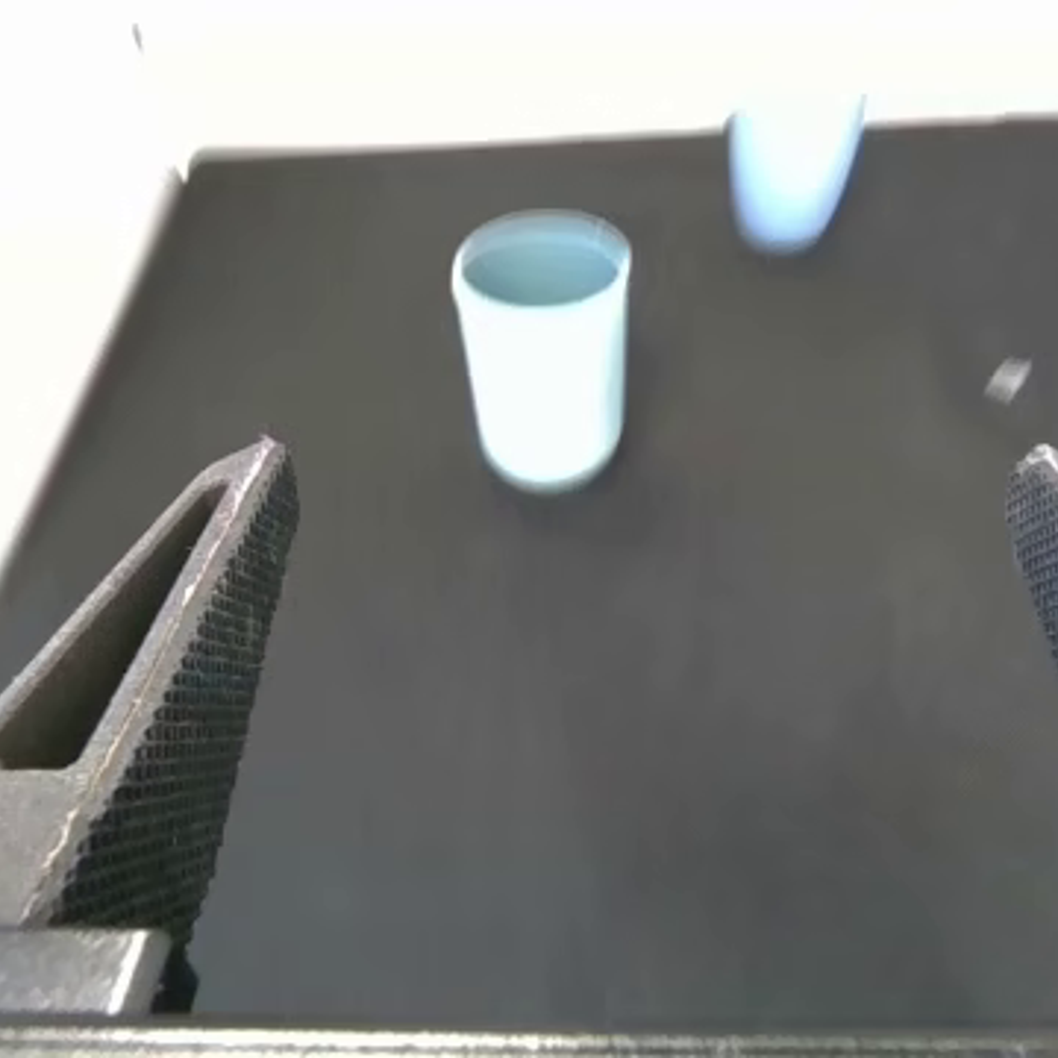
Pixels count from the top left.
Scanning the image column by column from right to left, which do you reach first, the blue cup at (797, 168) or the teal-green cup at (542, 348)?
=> the blue cup
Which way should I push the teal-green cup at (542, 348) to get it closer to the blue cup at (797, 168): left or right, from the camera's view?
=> right
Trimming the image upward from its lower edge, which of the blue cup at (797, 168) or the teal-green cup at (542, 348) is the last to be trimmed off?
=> the blue cup
